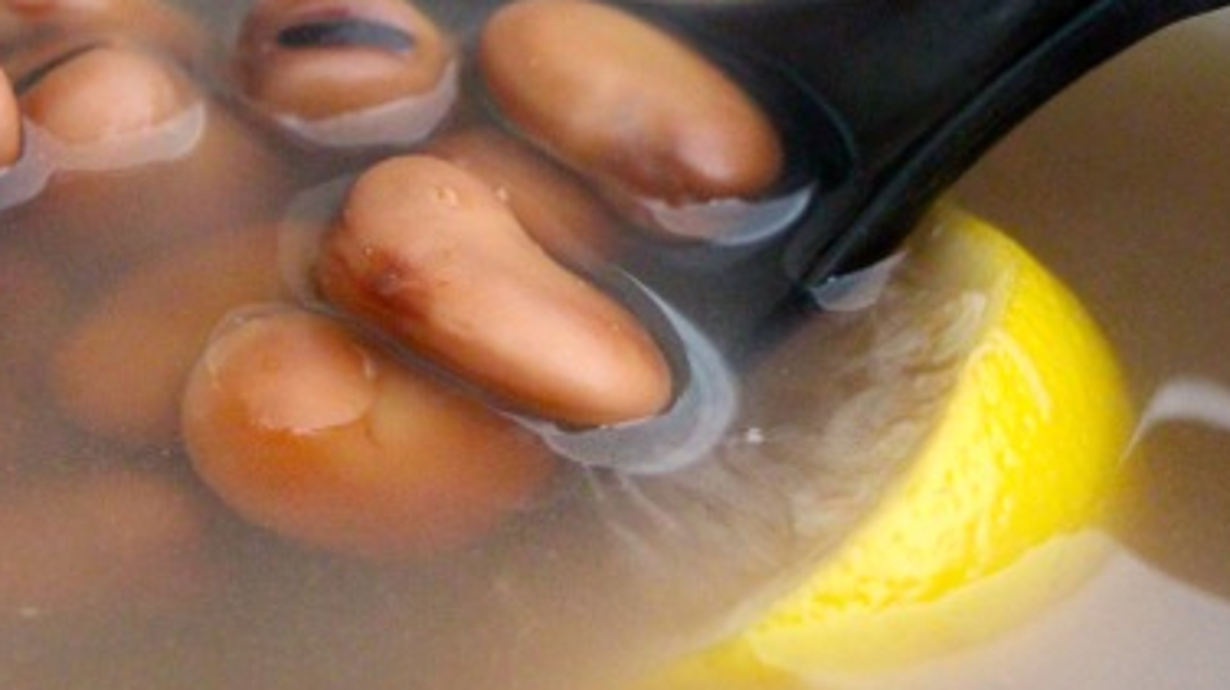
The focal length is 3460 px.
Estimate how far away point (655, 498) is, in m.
0.253
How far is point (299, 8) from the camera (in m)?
0.279
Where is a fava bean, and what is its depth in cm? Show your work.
Position in the image: (351, 439)
Edges: (191, 384), (528, 501)
Span in the image = √((528 − 191)² + (501 − 384)²) = 357 px
Physical span ≈ 2.6 cm
Distance from the camera = focal length × physical span ÷ span in the image = 3460 × 2.6 ÷ 357 = 25.2 cm
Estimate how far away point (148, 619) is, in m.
0.248
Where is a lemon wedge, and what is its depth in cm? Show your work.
Position in the image: (973, 482)
Edges: (868, 668), (1074, 295)
Span in the image = √((1074 − 868)² + (668 − 295)²) = 426 px
Physical span ≈ 3.1 cm
Distance from the camera = focal length × physical span ÷ span in the image = 3460 × 3.1 ÷ 426 = 25.2 cm
